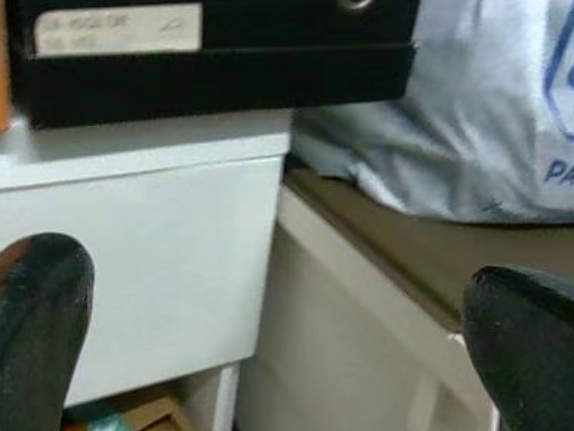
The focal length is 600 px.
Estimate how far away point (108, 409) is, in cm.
45.6
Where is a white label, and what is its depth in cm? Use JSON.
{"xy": [167, 27], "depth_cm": 26.7}
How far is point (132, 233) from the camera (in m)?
0.339
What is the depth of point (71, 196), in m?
0.307
